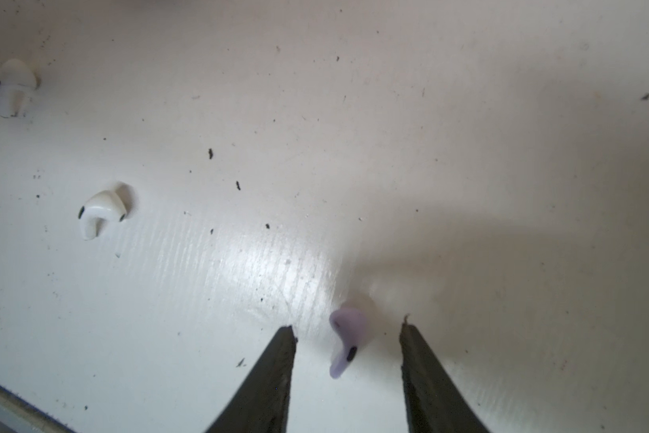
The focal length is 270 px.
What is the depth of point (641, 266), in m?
0.105
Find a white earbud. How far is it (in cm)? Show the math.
Position in the image: (103, 207)
Endpoints: (80, 225), (121, 200)
Size in pixels = √((121 - 80)² + (225 - 200)²) = 48 px
Actual size ≈ 2.3 cm
Depth = focal length · actual size / size in pixels = 270 · 2.3 / 48 = 12.9 cm
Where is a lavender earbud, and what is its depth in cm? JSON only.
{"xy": [349, 321], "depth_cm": 11.3}
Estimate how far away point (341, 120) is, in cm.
12.3
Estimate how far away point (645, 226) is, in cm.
10.5
